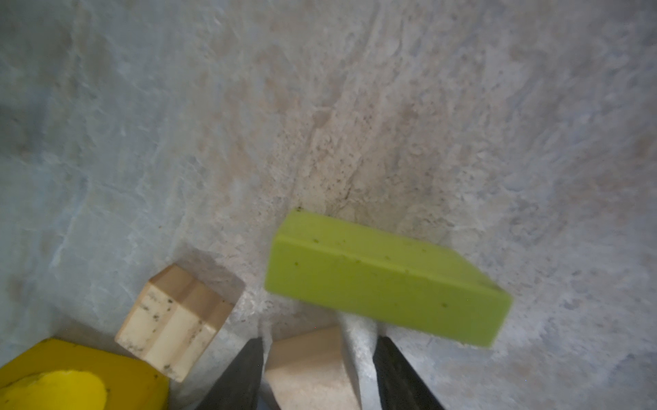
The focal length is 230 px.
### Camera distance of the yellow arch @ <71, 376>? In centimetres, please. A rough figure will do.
Approx. 10 cm

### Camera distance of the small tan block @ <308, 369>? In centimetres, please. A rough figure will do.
Approx. 9 cm

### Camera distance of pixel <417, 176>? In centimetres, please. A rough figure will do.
Approx. 8 cm

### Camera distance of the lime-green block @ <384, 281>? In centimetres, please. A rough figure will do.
Approx. 6 cm

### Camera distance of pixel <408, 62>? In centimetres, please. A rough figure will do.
Approx. 7 cm

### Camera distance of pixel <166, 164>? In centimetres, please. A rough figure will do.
Approx. 8 cm

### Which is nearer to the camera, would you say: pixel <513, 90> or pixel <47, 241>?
Pixel <513, 90>

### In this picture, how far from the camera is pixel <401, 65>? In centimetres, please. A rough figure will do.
Approx. 7 cm

